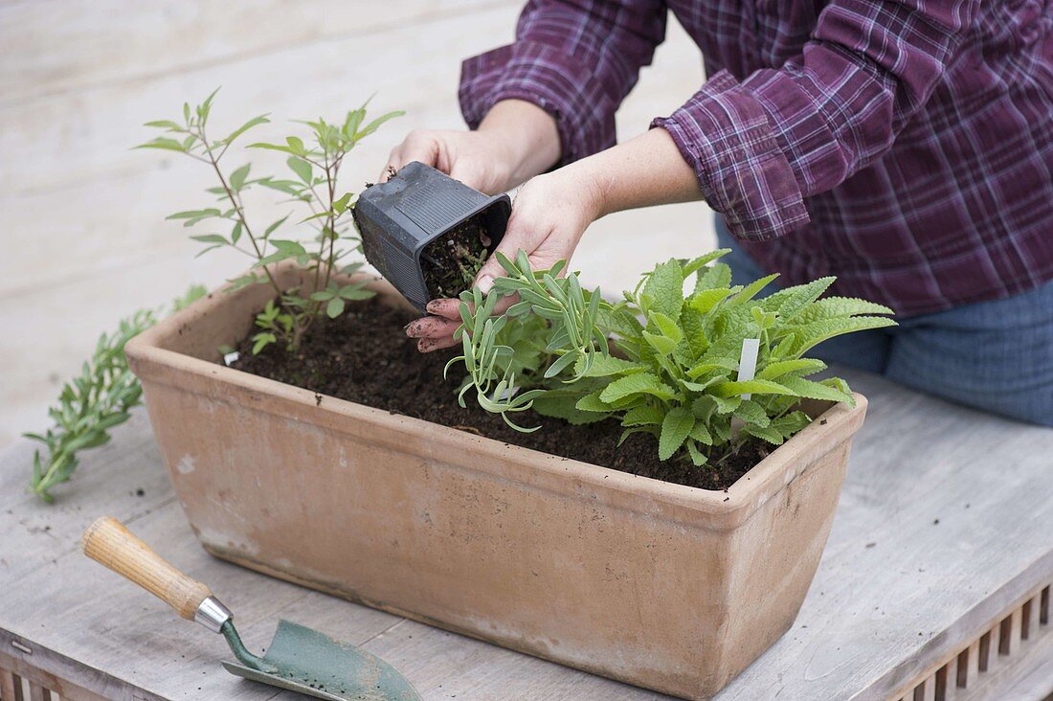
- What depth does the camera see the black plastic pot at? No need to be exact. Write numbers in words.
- One hundred seventeen centimetres.
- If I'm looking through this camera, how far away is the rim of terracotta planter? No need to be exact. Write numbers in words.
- One hundred sixteen centimetres.
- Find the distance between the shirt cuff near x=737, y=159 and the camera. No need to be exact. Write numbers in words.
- One hundred twenty-six centimetres.
